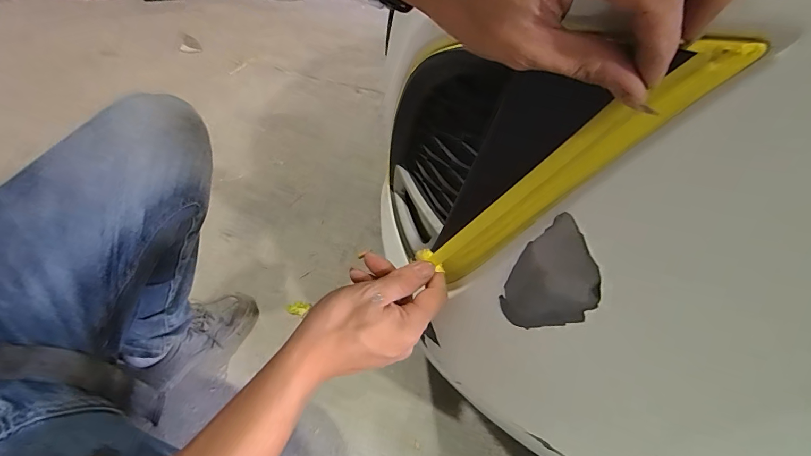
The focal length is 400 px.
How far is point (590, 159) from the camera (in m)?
0.256
